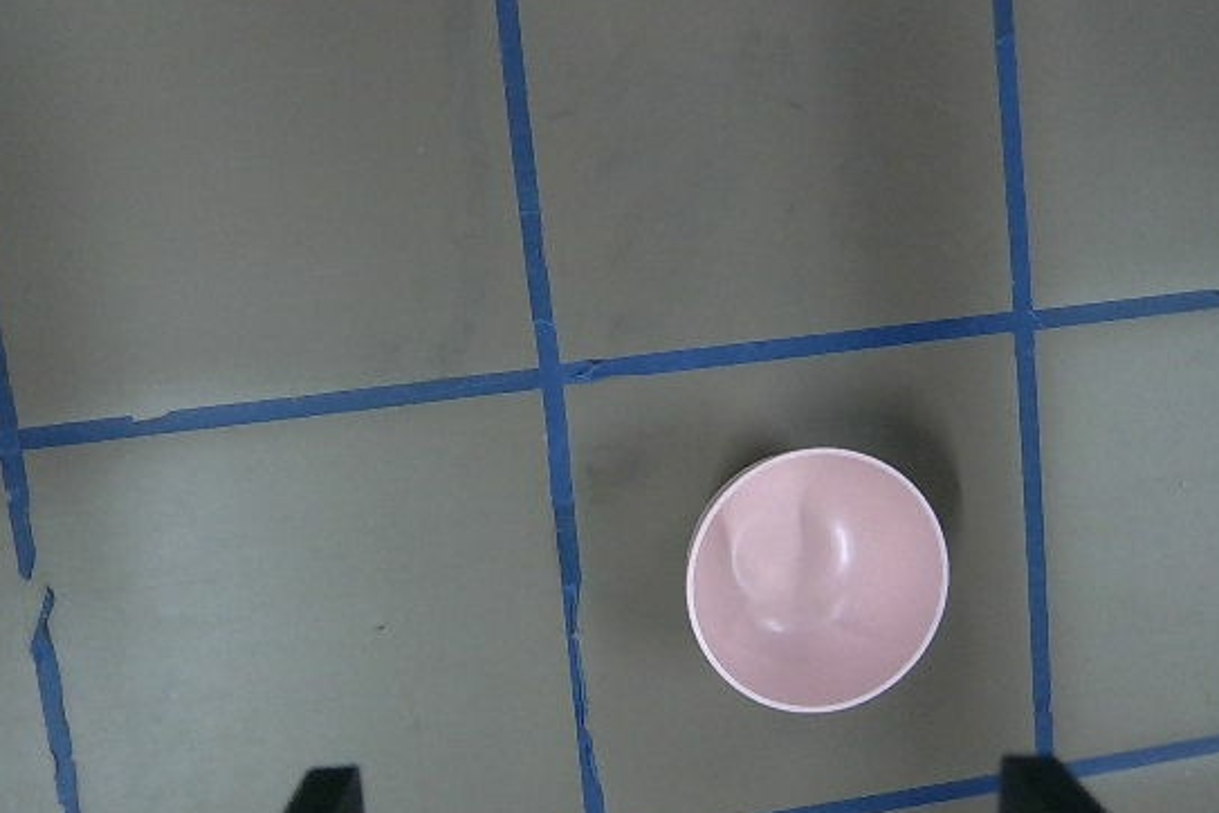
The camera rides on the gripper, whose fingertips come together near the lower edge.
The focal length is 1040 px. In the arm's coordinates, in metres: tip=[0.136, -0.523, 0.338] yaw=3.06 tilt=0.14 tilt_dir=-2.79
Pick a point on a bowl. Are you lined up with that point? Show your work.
Bowl: at (820, 551)
Where the gripper would land: (538, 503)
Gap right in the picture ~ 0.137 m
Gap up in the picture ~ -0.029 m
Picture right, in the arm's axes = (cos(yaw), sin(yaw)) = (cos(3.06), sin(3.06)) = (-0.997, 0.082)
Picture up, in the arm's axes = (-sin(yaw), cos(yaw)) = (-0.082, -0.997)
Move = gap right * picture right + gap up * picture up = 0.137 * (-0.997, 0.082) + (-0.029) * (-0.082, -0.997) = (-0.134, 0.040) m
Goal = tip + move = (0.136, -0.523) + (-0.134, 0.040) = (0.002, -0.483) m
Distance to move = sqrt((-0.134)**2 + 0.040**2) = 0.140 m
Lined up (within 0.02 m)? 0.140 >= 0.02, so no
